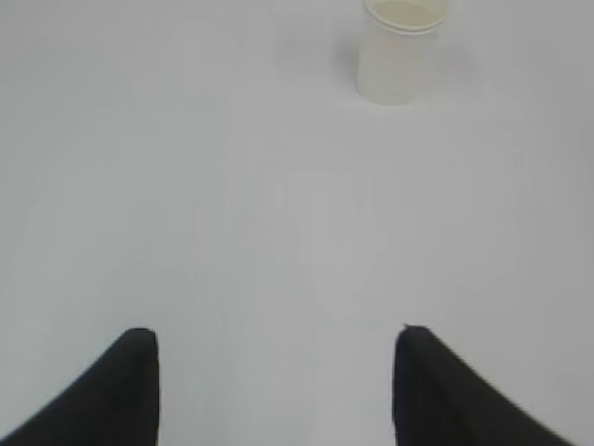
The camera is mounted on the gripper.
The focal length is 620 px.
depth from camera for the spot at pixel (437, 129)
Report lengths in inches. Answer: 21.2
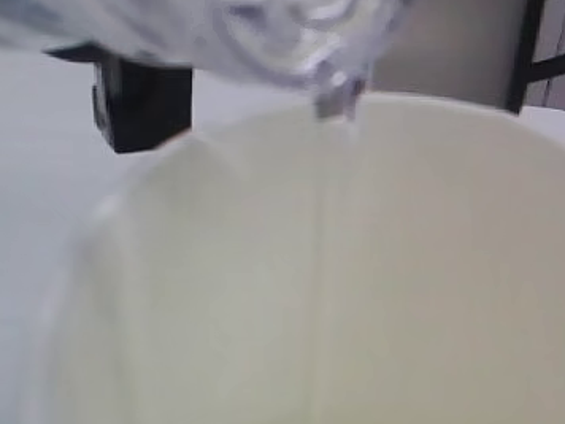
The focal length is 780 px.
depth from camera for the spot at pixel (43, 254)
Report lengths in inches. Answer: 14.6
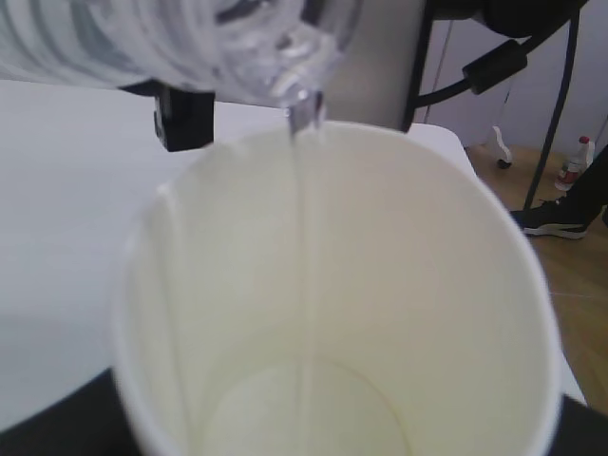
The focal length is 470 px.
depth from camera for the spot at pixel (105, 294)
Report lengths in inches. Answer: 11.4
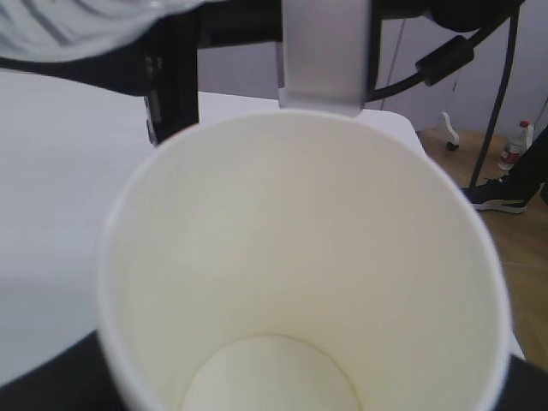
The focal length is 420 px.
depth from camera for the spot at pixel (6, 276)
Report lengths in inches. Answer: 10.9
